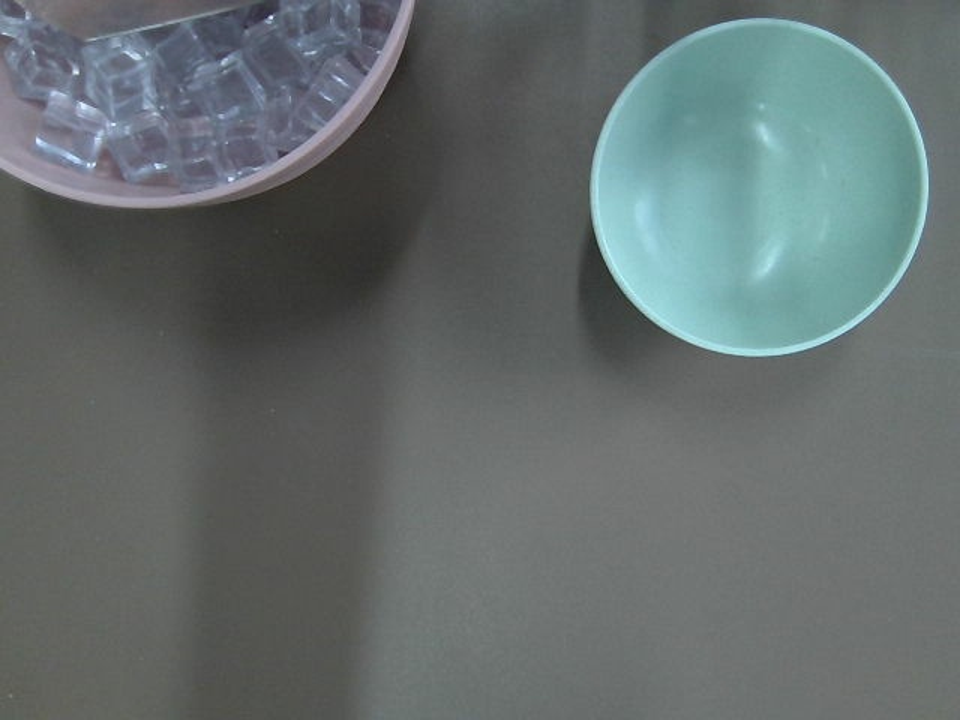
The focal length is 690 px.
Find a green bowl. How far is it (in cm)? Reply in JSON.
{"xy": [758, 183], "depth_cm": 32.8}
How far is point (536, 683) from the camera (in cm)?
34.6
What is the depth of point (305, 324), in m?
0.341
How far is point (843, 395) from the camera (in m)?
0.337
